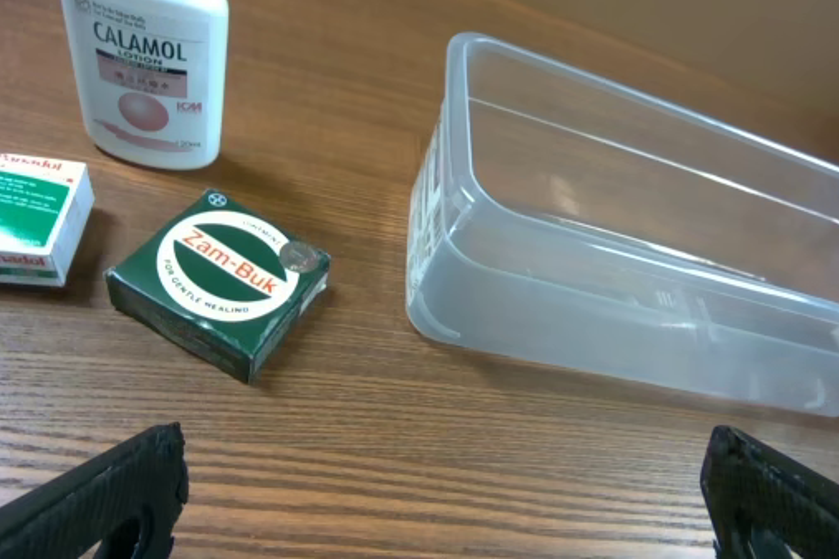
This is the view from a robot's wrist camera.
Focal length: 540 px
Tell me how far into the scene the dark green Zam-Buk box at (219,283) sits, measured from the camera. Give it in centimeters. about 21.6 centimeters
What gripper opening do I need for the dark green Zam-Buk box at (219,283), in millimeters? about 65 millimeters
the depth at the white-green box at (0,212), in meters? about 0.198 meters
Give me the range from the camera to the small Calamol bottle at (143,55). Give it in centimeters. about 22.1 centimeters
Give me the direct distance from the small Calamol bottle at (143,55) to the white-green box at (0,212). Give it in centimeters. about 8.2 centimeters
